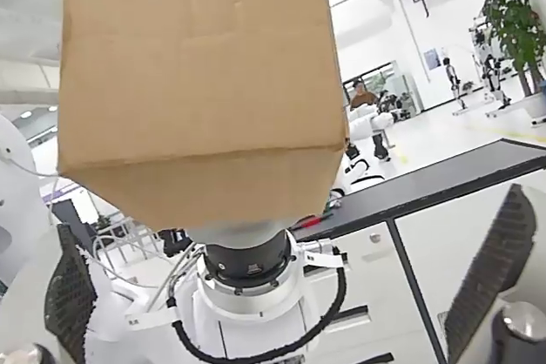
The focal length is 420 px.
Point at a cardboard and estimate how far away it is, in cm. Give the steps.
Location: (200, 93)
Endpoints: (60, 85), (338, 70)
Size in the image = √((338 - 60)² + (85 - 70)²) = 278 px
True size ≈ 7.6 cm
Depth = focal length · true size / size in the image = 420 · 7.6 / 278 = 11.5 cm
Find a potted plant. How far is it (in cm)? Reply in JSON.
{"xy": [510, 16], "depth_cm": 461.5}
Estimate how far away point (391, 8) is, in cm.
688.2
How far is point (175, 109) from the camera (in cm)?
11.2
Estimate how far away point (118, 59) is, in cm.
11.4
